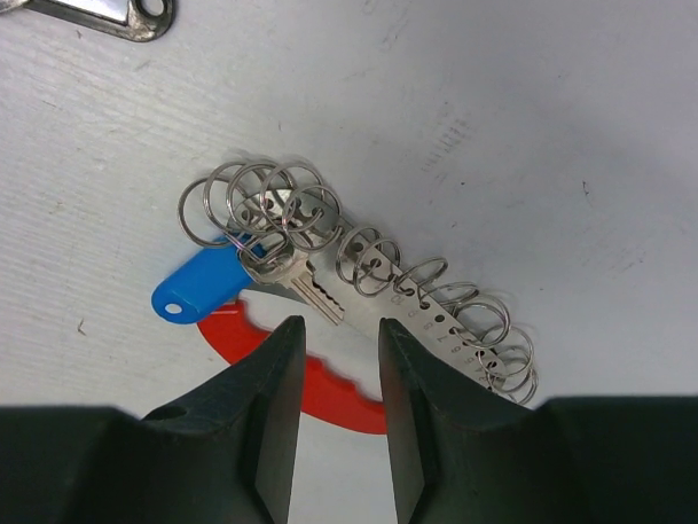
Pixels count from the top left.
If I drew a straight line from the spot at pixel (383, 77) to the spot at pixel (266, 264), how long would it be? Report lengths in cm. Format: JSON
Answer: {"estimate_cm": 7.6}
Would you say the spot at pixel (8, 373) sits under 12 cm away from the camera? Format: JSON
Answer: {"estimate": false}
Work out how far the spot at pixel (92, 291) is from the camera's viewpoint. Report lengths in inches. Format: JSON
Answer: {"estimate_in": 7.0}
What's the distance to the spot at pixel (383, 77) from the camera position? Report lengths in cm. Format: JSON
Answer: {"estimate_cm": 13.7}
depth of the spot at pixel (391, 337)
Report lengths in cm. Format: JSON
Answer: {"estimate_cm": 11.6}
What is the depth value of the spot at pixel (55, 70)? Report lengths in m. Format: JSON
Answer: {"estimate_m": 0.130}
